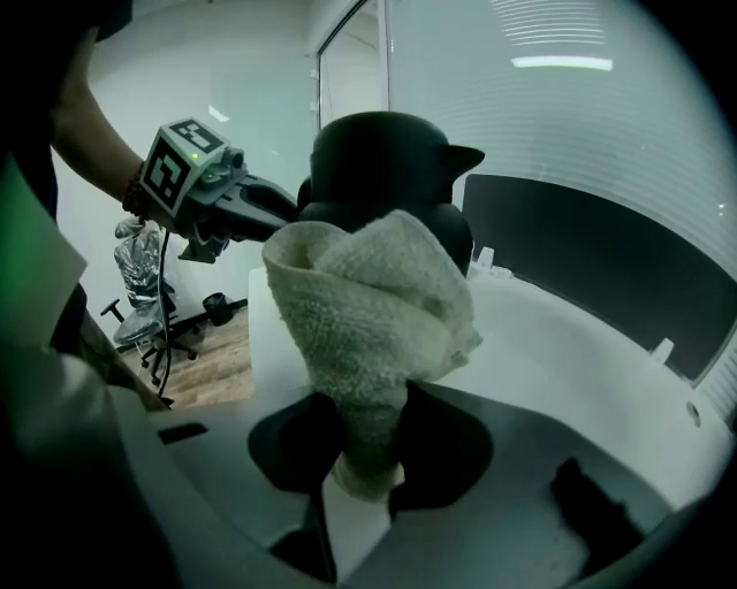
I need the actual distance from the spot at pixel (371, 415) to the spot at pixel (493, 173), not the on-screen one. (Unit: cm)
61.2 cm.
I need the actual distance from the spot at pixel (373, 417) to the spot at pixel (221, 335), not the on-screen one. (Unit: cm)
184.4 cm.
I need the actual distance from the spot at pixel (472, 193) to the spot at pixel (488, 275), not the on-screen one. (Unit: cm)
23.8 cm.
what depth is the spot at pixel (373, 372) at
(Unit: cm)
7.5 cm.
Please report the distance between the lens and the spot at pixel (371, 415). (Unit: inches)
3.0 in.
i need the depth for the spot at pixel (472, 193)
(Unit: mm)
414 mm.
